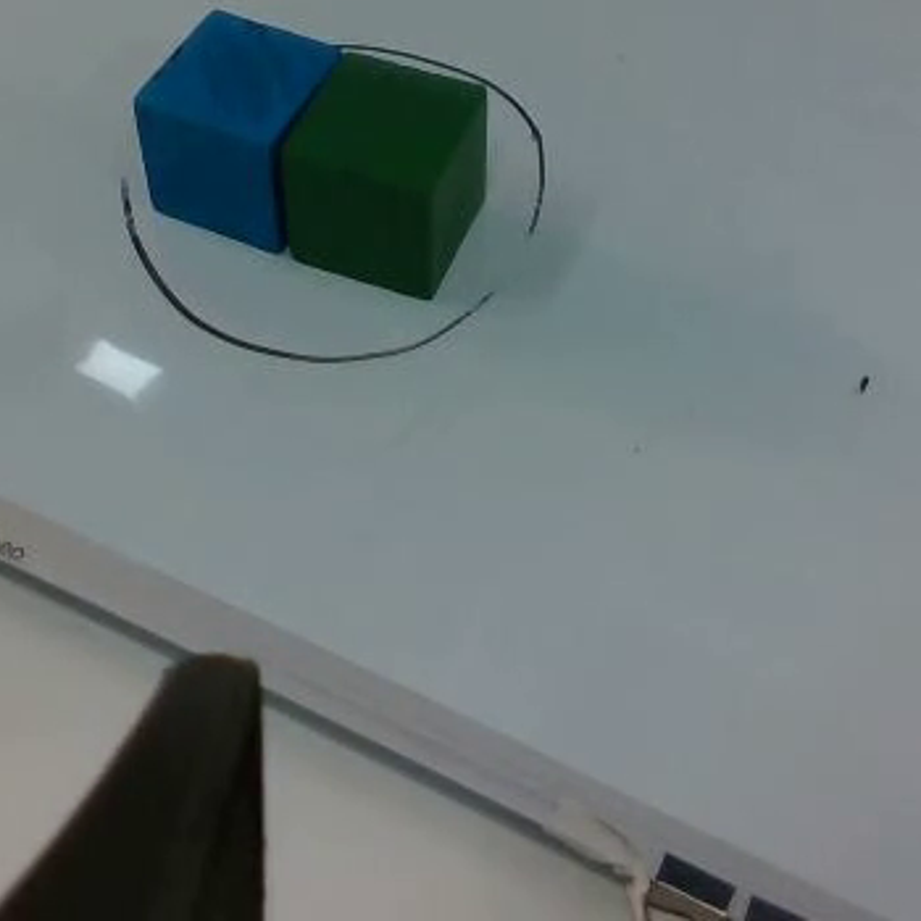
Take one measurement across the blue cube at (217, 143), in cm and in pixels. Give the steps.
Real size ≈ 6.6 cm
Opposite edges: (195, 221), (253, 21)
Size in the image = √((253 - 195)² + (221 - 21)²) = 208 px
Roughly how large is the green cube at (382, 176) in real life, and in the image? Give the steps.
Real size ≈ 6.6 cm
Opposite edges: (355, 277), (411, 69)
Size in the image = √((411 - 355)² + (277 - 69)²) = 215 px
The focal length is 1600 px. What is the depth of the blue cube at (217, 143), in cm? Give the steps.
Distance from the camera = focal length · real size / size in the image = 1600 · 6.6 / 208 = 50.8 cm
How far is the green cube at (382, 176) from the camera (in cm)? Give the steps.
Distance from the camera = focal length · real size / size in the image = 1600 · 6.6 / 215 = 49.1 cm
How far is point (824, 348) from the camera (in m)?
0.478
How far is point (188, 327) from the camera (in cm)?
49.9
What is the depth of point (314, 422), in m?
0.471
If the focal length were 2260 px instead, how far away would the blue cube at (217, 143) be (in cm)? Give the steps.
Distance from the camera = focal length · real size / size in the image = 2260 · 6.6 / 208 = 71.7 cm
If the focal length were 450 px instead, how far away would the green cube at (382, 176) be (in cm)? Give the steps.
Distance from the camera = focal length · real size / size in the image = 450 · 6.6 / 215 = 13.8 cm
